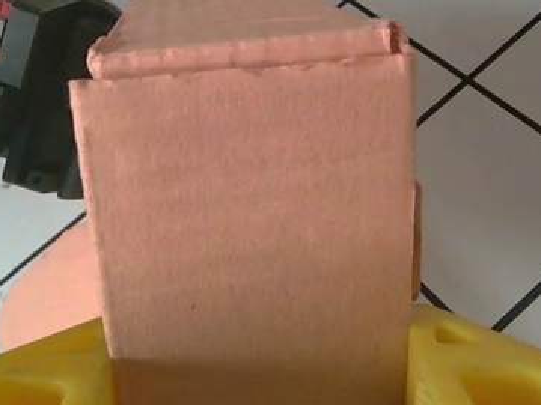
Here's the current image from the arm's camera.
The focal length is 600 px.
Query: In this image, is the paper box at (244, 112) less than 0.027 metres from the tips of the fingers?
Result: No.
